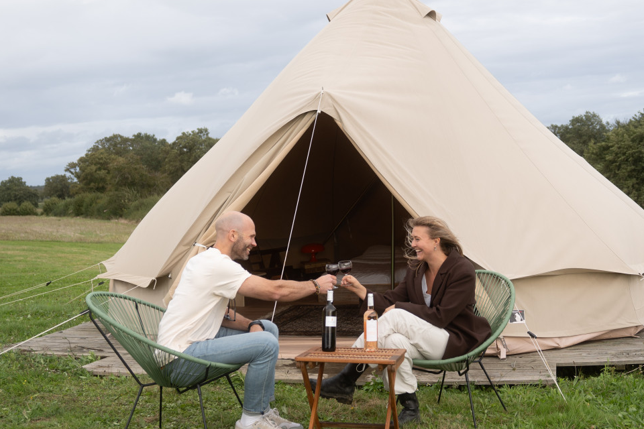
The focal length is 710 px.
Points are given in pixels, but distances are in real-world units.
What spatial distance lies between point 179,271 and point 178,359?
2399 millimetres

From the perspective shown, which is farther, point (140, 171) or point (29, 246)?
point (140, 171)

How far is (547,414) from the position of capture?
4009 millimetres

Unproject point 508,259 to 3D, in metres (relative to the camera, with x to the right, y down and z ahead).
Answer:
(1.38, 0.33, 5.25)

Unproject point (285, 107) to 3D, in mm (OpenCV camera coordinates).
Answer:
(-296, -875, 5793)

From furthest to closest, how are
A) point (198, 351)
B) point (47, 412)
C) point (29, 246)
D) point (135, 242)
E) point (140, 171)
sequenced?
1. point (140, 171)
2. point (29, 246)
3. point (135, 242)
4. point (47, 412)
5. point (198, 351)

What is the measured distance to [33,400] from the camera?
184 inches

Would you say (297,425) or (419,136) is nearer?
(297,425)

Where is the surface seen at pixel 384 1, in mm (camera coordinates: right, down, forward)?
(628, -2158, 7105)

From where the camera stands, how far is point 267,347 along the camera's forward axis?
3633 millimetres

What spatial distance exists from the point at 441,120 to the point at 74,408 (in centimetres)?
351

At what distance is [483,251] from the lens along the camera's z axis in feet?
17.3

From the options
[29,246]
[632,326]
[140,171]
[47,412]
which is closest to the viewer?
[47,412]

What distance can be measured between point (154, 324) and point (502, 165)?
302 cm

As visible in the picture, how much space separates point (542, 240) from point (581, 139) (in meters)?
52.9

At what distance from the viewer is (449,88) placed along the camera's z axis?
20.4 feet

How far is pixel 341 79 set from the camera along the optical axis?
19.6ft

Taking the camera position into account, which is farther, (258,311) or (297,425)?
(258,311)

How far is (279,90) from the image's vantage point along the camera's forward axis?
637 centimetres

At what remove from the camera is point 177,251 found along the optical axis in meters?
5.90

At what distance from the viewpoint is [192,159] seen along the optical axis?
4795 cm

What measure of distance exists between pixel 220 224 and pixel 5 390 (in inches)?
89.2

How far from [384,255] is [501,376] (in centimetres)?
394
